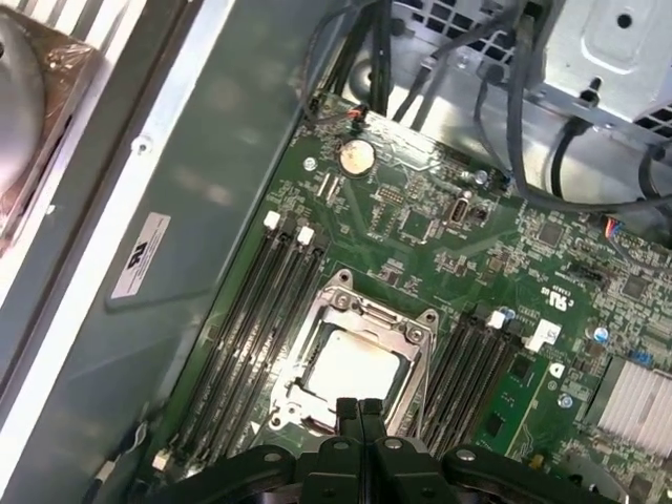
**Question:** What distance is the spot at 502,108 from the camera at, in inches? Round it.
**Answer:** The spot at 502,108 sits about 10 in away.

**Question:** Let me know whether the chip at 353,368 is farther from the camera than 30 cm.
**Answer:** no

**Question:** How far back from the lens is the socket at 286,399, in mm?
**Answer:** 240 mm or so.

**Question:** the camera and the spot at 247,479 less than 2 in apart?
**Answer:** no

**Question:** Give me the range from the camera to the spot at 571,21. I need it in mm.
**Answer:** Maybe 164 mm.

